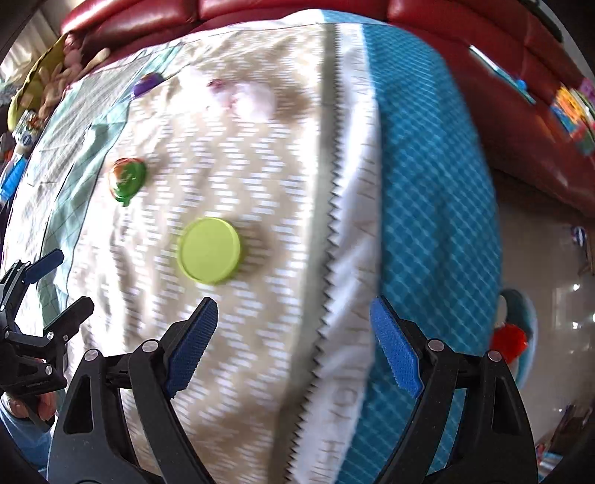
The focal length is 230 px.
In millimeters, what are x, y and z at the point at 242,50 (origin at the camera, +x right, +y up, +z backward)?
(-80, 291, -256)

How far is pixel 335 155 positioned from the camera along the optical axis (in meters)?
0.190

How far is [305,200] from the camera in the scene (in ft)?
0.611

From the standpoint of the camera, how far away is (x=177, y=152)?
0.686 ft

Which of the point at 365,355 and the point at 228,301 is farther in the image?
the point at 228,301

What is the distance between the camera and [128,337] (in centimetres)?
15.5

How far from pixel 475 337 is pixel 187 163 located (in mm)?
317

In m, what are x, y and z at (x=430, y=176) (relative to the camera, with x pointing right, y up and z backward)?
(0.130, 0.060, -0.184)

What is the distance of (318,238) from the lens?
0.569ft

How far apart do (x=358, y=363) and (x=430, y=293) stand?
81mm

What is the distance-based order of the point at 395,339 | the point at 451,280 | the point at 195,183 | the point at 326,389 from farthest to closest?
1. the point at 195,183
2. the point at 451,280
3. the point at 326,389
4. the point at 395,339

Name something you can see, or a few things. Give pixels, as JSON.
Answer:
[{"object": "teal bin", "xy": [524, 320]}]

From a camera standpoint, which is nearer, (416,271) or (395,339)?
(395,339)

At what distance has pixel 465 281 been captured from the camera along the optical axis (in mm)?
161

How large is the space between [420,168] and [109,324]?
0.338m

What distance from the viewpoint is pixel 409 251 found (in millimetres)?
171

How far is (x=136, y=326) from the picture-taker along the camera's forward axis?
159 millimetres

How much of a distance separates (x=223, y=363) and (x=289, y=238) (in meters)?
0.113
